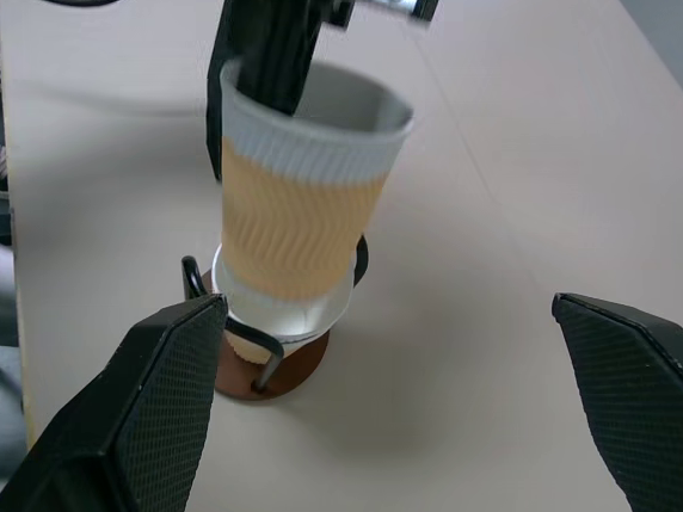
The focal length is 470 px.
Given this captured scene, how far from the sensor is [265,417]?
0.307 m

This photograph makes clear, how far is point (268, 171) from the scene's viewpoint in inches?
6.35

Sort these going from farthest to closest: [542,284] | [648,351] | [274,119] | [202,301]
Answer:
[542,284] > [274,119] > [202,301] > [648,351]

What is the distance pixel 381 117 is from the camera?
7.71 inches

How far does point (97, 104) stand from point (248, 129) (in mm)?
290

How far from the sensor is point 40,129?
35.5 centimetres

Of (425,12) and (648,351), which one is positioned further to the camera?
(425,12)

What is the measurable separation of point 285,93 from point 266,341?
0.116 metres

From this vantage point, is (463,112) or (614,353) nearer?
(614,353)

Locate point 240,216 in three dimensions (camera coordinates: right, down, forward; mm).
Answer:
(-40, -16, 187)

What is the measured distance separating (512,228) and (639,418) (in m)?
0.385

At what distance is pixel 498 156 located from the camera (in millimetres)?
475

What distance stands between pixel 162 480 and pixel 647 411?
0.074m

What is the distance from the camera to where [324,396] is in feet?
1.058

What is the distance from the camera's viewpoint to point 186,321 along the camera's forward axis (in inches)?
3.19

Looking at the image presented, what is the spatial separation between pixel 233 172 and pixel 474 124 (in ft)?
1.234

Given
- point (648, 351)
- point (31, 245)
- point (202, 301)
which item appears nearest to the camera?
point (648, 351)

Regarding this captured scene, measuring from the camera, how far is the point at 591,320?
8.9cm

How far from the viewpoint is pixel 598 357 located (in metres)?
0.086

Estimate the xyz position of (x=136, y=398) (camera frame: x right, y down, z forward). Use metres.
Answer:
(-0.027, 0.019, 0.062)

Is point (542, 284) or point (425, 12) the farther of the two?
point (542, 284)

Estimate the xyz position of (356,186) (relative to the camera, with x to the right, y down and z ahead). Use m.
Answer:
(0.005, -0.025, 0.168)

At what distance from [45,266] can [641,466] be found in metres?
0.345
